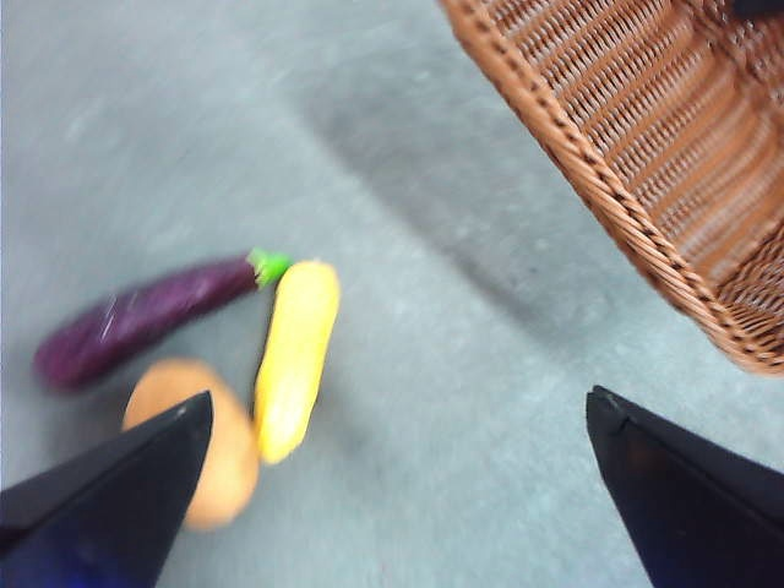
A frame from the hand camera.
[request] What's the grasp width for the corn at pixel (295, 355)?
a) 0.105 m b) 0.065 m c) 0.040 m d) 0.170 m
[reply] c) 0.040 m
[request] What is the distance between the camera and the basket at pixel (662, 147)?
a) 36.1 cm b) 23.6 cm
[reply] a) 36.1 cm
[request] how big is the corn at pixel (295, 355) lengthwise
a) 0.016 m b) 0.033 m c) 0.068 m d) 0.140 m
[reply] d) 0.140 m
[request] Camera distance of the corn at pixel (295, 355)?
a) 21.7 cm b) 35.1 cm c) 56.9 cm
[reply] b) 35.1 cm
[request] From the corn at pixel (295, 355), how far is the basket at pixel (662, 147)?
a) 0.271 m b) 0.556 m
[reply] a) 0.271 m
